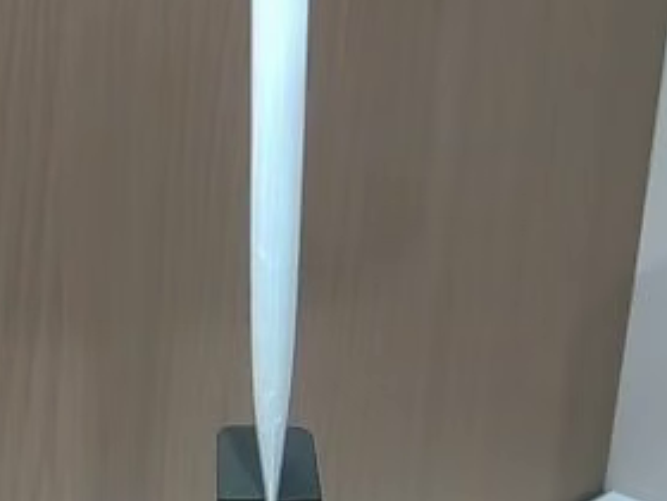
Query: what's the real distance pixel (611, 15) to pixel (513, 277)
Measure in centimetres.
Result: It comes to 18.0 centimetres.
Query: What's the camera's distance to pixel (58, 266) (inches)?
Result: 12.0 inches or so.
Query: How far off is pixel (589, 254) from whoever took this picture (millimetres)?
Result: It's 638 millimetres away.
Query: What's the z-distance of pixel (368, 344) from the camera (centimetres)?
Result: Its depth is about 45.5 centimetres.
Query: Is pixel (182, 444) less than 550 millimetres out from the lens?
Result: yes
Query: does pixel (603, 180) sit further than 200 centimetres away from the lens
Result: no
